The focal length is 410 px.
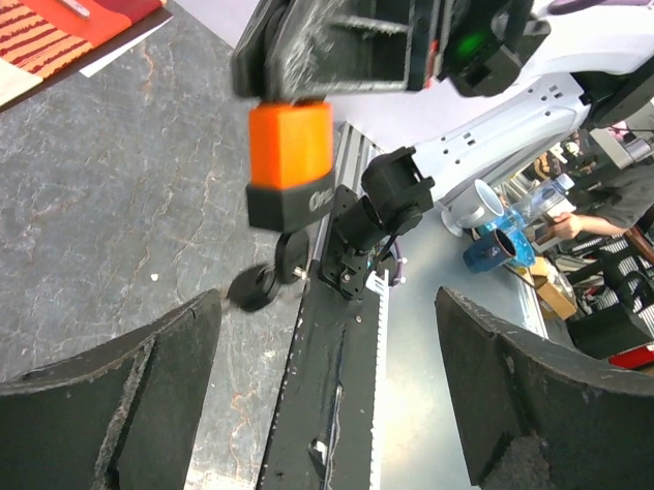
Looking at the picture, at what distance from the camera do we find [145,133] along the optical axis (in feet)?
1.480

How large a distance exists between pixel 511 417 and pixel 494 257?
696 millimetres

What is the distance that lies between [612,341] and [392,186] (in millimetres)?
3490

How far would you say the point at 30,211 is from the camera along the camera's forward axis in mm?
329

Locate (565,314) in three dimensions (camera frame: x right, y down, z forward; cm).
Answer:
(179.9, 52.7, 300.3)

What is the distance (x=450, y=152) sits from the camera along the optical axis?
46.3 centimetres

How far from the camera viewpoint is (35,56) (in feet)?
1.335

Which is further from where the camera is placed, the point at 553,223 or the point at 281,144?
the point at 553,223

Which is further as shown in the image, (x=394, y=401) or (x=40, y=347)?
(x=394, y=401)

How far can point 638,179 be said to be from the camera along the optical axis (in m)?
1.302

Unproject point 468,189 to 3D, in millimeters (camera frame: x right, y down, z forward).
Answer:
(269, -105, 766)

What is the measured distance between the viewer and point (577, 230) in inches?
52.36

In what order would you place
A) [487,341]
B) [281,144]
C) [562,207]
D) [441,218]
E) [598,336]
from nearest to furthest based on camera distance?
[487,341] → [281,144] → [441,218] → [562,207] → [598,336]

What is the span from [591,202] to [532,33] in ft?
4.533

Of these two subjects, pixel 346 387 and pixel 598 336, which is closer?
pixel 346 387

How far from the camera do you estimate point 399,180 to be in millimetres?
476

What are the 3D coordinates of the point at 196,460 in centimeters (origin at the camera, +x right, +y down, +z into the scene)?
(-10.0, 16.4, 30.7)

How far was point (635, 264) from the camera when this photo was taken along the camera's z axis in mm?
3440

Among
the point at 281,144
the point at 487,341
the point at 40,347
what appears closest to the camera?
the point at 487,341

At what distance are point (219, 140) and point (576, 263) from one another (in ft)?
14.066

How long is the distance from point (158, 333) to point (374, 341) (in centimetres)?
42.2

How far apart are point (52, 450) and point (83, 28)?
55.1 cm

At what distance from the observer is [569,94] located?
429mm
